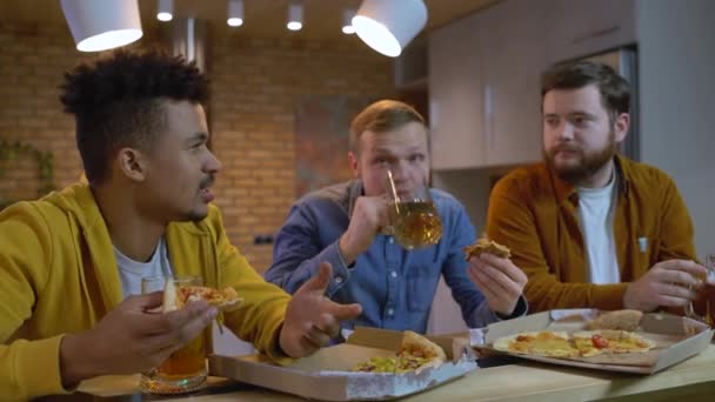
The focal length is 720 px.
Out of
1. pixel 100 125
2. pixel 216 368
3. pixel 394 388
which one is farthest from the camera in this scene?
pixel 100 125

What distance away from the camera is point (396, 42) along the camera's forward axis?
179 cm

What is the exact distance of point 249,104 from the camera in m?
5.66

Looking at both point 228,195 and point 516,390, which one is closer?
point 516,390

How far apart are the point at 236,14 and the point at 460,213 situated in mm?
2737

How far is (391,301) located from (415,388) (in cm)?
110

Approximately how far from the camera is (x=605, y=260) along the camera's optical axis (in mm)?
2271

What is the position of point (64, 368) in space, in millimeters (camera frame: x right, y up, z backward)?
(-468, -267, -1140)

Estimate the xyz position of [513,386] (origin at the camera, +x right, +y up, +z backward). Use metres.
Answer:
(0.26, -0.31, -1.20)

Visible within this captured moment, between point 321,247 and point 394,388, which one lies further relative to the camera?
point 321,247

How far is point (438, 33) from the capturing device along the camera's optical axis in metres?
5.23

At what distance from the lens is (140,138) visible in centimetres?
161

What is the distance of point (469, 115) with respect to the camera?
16.1ft

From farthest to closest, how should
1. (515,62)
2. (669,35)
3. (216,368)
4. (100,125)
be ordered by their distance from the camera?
(515,62) > (669,35) > (100,125) > (216,368)

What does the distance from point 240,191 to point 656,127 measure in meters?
3.19

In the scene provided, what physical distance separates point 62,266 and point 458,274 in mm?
1253

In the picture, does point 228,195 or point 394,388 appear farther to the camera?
point 228,195

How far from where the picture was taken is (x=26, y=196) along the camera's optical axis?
5.07 meters

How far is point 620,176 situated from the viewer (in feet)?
7.67

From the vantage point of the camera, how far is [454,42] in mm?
5047

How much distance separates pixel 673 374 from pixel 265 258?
4.58 meters

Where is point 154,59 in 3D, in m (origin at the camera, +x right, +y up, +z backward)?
(-0.47, 0.33, -1.67)

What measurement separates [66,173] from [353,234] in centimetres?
391
